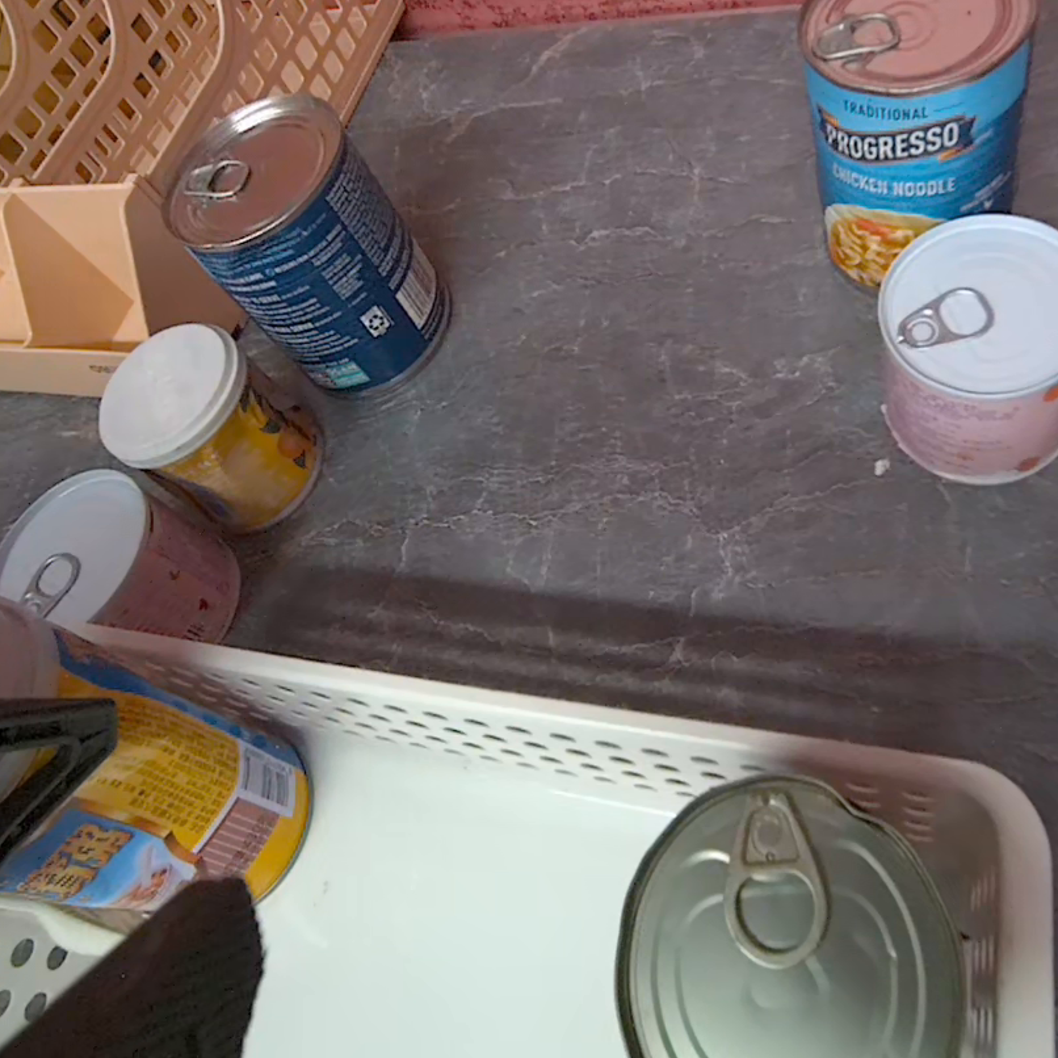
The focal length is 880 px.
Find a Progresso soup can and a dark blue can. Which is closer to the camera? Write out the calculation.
Progresso soup can: at (919, 106), depth ≈ 31.1 cm
Dark blue can: at (319, 269), depth ≈ 38.5 cm
Depths: 31.1 < 38.5
Closer: Progresso soup can
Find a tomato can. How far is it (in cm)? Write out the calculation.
Location: (789, 1021)
Edge pixels: (617, 987), (966, 987)
Apparent size = 966 − 617 = 349 px
True size ≈ 7.4 cm
Depth = focal length × true size / apparent size = 880 × 7.4 / 349 = 18.7 cm
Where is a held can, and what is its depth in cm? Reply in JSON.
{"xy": [177, 769], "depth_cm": 28.3}
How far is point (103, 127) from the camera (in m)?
0.51
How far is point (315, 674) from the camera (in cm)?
28.8
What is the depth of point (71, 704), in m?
0.23
